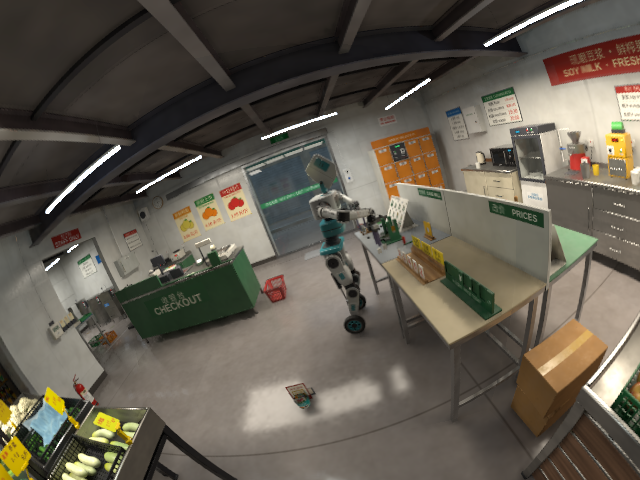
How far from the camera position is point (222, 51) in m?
1.362

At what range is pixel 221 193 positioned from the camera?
5013 millimetres

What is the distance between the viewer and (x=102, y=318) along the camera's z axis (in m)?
5.018

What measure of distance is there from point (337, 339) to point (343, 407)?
81.7 centimetres

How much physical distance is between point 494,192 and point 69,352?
6.794 meters

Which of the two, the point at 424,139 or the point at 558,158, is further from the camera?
the point at 424,139

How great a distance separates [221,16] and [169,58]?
18.35 inches

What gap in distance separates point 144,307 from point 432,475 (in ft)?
13.463

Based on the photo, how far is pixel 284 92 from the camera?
2.716m

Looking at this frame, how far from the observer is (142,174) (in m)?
3.390

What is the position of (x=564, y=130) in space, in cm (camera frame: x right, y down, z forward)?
(298.9, -133.9, 178.3)

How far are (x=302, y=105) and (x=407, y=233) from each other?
2928 mm

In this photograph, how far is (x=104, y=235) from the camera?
143.89 inches

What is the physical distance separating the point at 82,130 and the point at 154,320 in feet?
10.120

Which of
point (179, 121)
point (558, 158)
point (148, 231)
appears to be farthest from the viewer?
point (148, 231)

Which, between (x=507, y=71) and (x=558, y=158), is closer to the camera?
(x=558, y=158)

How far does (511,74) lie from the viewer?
86.07 inches

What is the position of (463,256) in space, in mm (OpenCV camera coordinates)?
(898, 103, 1385)

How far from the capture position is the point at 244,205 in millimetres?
5124

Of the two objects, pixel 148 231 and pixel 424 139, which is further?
pixel 148 231

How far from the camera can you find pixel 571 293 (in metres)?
1.378

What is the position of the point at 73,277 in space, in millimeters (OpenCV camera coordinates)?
(-7882, 1199, 5141)

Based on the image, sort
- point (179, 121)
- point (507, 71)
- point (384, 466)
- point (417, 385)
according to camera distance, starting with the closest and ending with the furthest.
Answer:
1. point (384, 466)
2. point (417, 385)
3. point (179, 121)
4. point (507, 71)
